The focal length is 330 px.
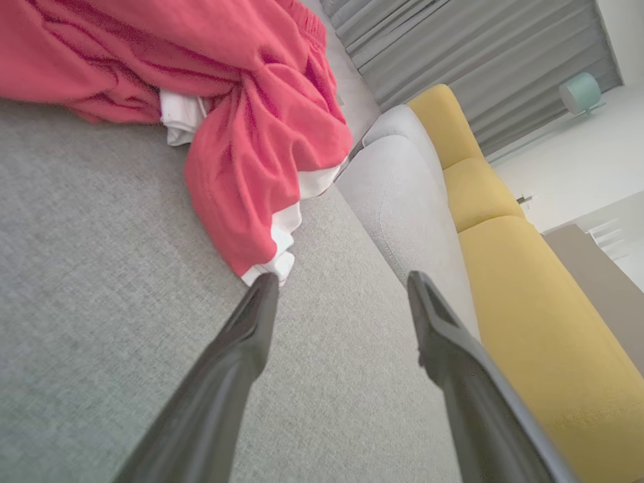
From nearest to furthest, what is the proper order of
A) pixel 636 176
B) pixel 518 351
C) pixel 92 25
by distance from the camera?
pixel 92 25
pixel 518 351
pixel 636 176

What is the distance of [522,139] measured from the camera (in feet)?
10.59

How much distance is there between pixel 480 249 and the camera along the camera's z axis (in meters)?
1.42

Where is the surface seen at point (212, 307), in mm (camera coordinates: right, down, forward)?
(-57, 35, 173)

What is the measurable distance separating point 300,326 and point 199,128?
134mm

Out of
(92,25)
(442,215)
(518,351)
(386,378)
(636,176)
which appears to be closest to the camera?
(92,25)

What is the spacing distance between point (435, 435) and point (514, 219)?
59.04 inches

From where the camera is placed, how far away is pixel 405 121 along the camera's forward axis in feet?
6.16

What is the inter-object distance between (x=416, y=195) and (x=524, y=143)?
2941 mm

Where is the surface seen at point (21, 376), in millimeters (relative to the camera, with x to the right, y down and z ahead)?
(-100, 45, 108)

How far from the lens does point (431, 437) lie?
28.6 centimetres

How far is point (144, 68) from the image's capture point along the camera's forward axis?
0.512ft

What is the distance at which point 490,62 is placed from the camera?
10.175 feet

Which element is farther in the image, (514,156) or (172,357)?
(514,156)

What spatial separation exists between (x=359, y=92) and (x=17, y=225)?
3.13m

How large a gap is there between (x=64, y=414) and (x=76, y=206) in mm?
83

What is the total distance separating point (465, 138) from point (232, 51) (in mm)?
2819

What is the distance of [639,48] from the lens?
2.71 meters

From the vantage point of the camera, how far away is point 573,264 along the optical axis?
1.45 metres

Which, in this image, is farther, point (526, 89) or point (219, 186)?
point (526, 89)

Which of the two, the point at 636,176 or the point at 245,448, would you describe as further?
the point at 636,176

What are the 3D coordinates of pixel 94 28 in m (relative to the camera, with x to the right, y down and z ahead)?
(-0.094, -0.088, 0.140)

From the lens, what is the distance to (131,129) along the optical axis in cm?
18.3
